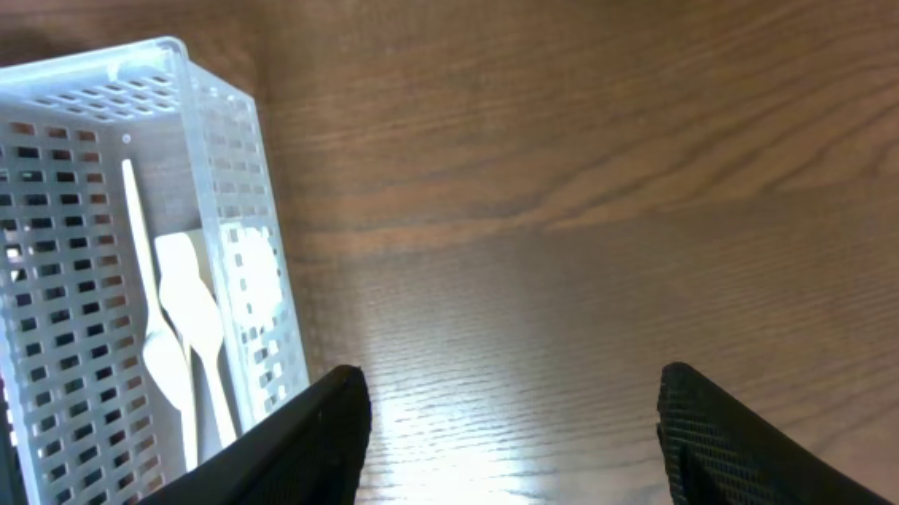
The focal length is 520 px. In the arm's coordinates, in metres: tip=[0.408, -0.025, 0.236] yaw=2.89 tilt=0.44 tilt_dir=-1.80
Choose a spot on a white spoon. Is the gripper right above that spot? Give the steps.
White spoon: pixel (161, 351)
Spot straight below the gripper: (510, 271)
Gap right in the picture ≈ -0.228 m
Gap up in the picture ≈ -0.053 m
Picture right, in the arm's axes = (cos(yaw), sin(yaw)) = (cos(2.89), sin(2.89)) = (-0.969, 0.249)
Picture up, in the arm's axes = (-sin(yaw), cos(yaw)) = (-0.249, -0.969)
Move = gap right × picture right + gap up × picture up = -0.228 × (-0.969, 0.249) + (-0.053) × (-0.249, -0.969) = (0.234, -0.005) m
Goal = tip + move = (0.408, -0.025) + (0.234, -0.005) = (0.642, -0.030) m
Length of the move = √(0.234² + (-0.005)²) = 0.234 m
Lined up (within 0.02 m)? 0.234 ≥ 0.02, so no
